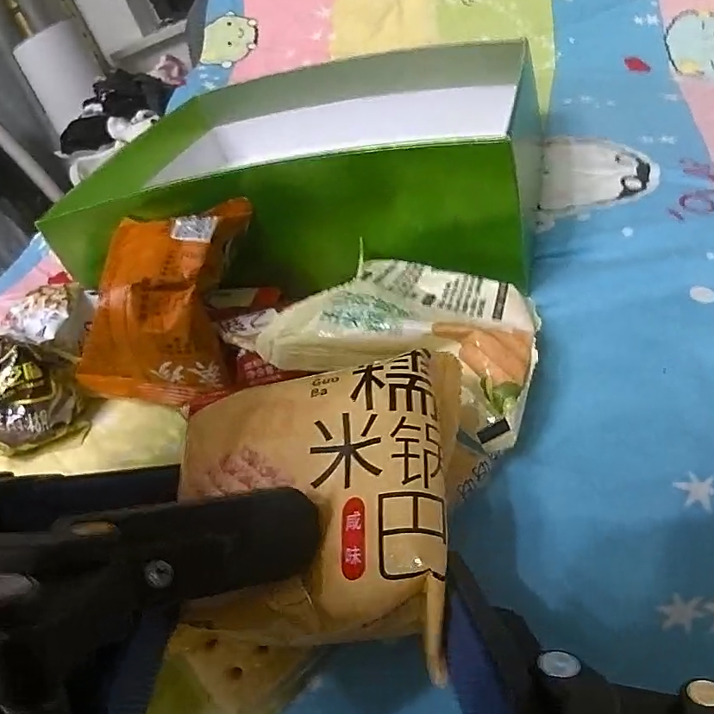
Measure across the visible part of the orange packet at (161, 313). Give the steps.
Physical span ~ 7.8 cm
Edges: (155, 403), (169, 218)
Span in the image = sqrt((169 - 155)**2 + (403 - 218)**2) = 186 px
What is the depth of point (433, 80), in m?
0.302
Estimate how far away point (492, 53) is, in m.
0.268
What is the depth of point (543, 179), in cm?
26.1
